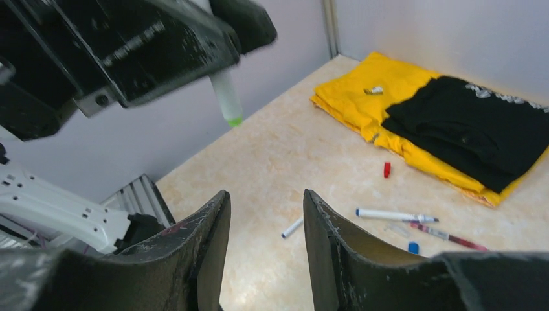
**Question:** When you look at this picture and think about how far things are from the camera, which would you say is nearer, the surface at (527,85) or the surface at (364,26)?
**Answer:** surface at (527,85)

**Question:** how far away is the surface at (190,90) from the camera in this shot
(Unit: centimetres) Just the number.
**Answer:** 75.2

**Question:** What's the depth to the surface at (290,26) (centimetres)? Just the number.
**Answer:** 82.9

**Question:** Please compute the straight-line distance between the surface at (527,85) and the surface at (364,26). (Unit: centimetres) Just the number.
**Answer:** 42.2

